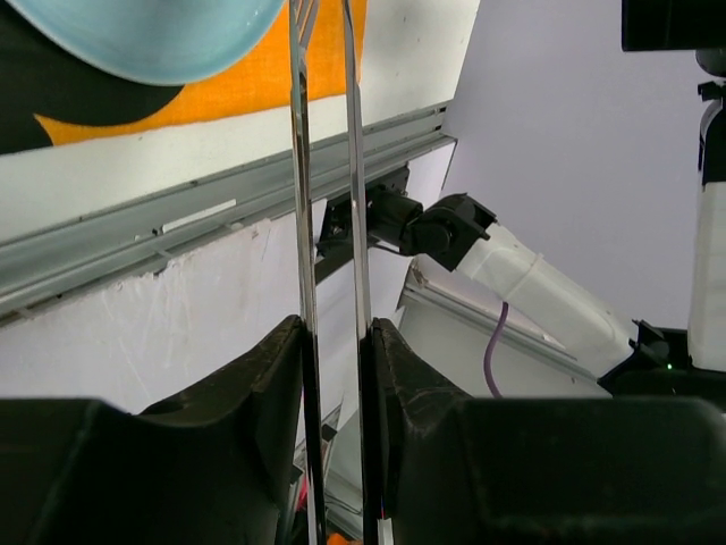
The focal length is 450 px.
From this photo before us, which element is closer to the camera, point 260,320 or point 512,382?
point 260,320

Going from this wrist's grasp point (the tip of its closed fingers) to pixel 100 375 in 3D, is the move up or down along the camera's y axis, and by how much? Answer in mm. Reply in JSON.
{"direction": "down", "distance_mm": 51}

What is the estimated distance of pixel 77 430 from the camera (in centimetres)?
3.4

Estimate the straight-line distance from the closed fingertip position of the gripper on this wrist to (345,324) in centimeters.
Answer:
56.8

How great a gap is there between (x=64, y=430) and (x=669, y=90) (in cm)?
77.5

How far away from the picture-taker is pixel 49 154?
0.218 m

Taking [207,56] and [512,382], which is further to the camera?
[512,382]

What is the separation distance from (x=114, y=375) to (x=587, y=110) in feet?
2.296

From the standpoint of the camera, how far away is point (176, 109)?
0.854 ft

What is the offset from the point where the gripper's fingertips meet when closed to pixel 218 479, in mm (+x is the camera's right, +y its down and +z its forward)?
(-13, 10, -91)

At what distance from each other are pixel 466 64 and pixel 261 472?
76.5cm

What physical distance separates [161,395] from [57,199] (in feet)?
0.667

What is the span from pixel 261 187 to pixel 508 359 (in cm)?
65.1

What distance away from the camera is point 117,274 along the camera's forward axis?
0.956 feet

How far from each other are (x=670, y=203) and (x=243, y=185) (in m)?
0.633

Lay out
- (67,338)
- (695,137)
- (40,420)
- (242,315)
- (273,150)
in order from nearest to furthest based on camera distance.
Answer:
1. (40,420)
2. (67,338)
3. (273,150)
4. (242,315)
5. (695,137)

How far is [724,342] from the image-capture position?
0.403 meters

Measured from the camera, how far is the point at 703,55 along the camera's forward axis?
0.343 metres

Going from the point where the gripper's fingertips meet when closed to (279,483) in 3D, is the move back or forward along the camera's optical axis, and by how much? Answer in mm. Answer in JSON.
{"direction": "back", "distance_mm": 51}

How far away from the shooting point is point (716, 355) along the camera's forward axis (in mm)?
409

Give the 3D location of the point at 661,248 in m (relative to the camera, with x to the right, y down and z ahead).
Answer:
(0.477, -0.045, 0.683)

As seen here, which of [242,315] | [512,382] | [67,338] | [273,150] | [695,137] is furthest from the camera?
[512,382]

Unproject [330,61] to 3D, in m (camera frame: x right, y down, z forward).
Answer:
(-0.020, -0.179, 0.369)

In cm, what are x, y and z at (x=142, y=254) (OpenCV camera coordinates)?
(-14.7, -1.5, 30.7)

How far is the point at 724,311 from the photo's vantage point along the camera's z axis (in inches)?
15.51

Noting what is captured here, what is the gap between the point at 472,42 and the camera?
2.289ft

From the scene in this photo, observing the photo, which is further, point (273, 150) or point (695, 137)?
point (695, 137)
